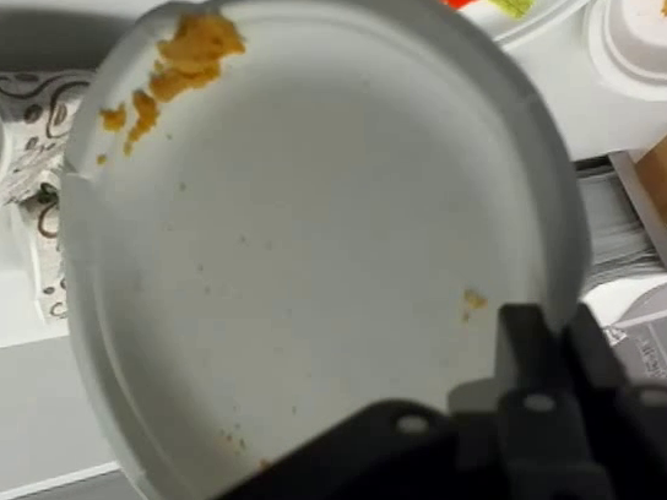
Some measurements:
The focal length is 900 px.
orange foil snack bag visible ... no
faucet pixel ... not in frame
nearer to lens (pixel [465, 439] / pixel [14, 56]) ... pixel [465, 439]
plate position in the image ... [334, 222]
